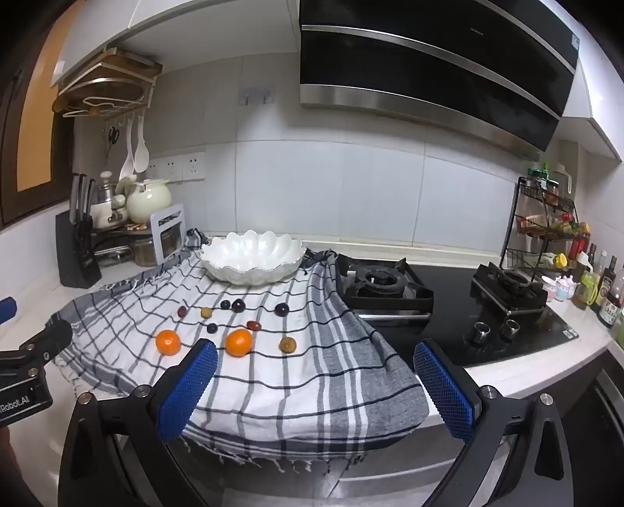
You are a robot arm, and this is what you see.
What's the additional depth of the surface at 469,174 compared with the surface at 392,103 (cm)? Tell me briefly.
Around 16.3 cm deeper.
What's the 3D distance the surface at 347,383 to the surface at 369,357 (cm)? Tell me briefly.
Straight line: 6.2 cm.
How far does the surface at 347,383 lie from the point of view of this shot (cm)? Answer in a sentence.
That's 31.1 cm.
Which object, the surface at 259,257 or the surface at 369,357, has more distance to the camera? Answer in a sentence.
That's the surface at 259,257.
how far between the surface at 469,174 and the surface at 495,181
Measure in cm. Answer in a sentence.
It's about 13.3 cm.
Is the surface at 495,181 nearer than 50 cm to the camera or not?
No.
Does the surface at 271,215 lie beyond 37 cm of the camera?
Yes.
